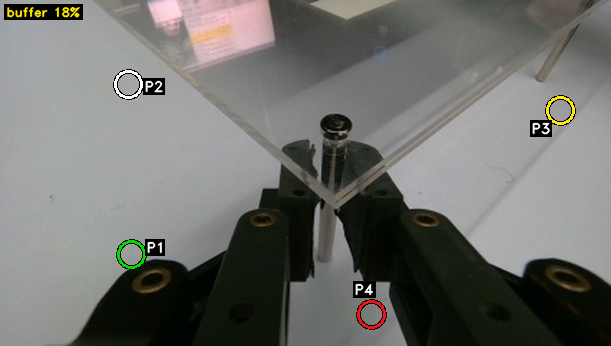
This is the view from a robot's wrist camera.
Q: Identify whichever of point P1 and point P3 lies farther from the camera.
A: point P3
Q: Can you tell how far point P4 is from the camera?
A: roughly 11.9 cm
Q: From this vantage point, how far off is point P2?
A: roughly 17.2 cm
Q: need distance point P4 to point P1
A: roughly 9.5 cm
